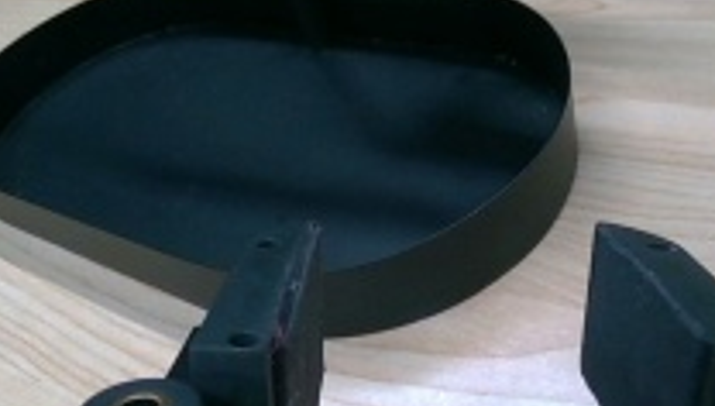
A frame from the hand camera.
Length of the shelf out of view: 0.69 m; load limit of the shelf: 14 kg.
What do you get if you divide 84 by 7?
Dividing 84 by 7 gives 12.
So how far away from us is the black oval tray at pixel <537, 190> in this picture, in mm? Answer in a sentence.
The camera is 217 millimetres from the black oval tray at pixel <537, 190>.
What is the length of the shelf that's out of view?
The shelf is 0.69 m long.
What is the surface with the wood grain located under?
It is under the dark, rounded, shallow container.
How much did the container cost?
I can't tell from the photo.
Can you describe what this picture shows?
A gripper's two dark jaws are held in front of an empty-looking, shallow black tray with rounded sides on a light wood-grain surface.
